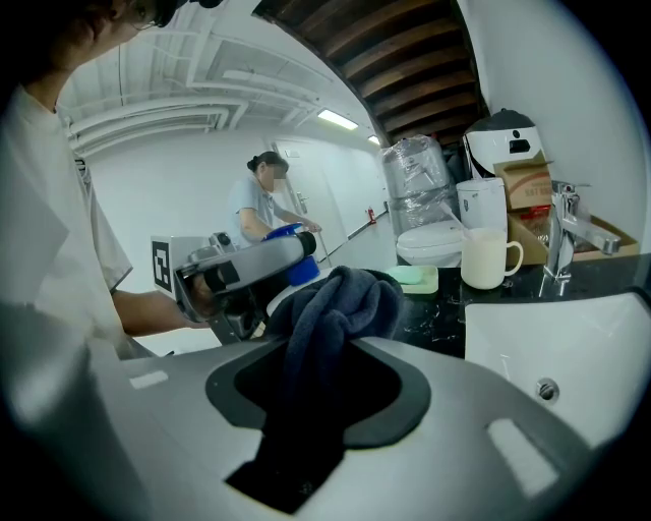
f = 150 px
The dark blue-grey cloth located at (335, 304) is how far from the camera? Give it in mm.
It's 98 mm away.
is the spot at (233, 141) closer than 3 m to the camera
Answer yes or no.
Yes.
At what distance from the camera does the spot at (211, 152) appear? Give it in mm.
1372 mm from the camera.
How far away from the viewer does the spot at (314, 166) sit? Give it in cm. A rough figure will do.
Approximately 253 cm.
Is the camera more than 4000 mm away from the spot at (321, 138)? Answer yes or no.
No.
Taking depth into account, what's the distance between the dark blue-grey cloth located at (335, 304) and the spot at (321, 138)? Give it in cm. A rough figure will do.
It comes to 357 cm.
